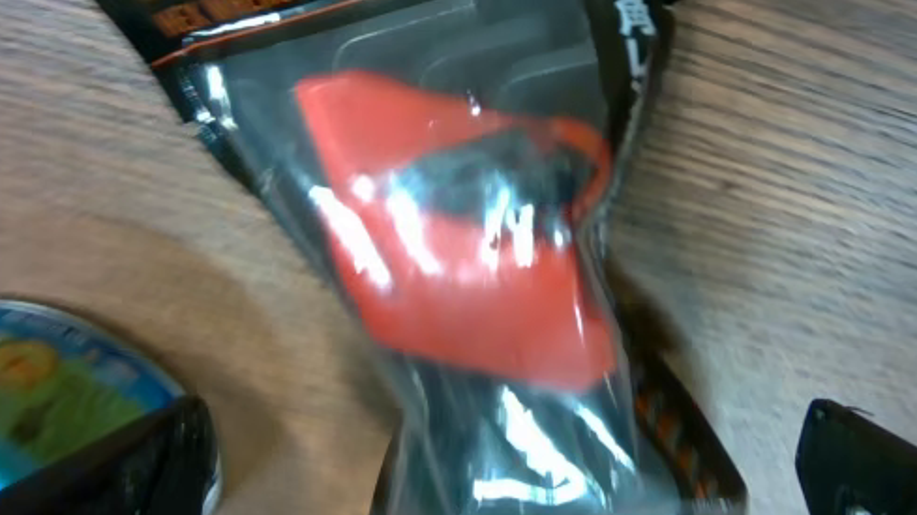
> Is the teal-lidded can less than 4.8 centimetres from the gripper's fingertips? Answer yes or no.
no
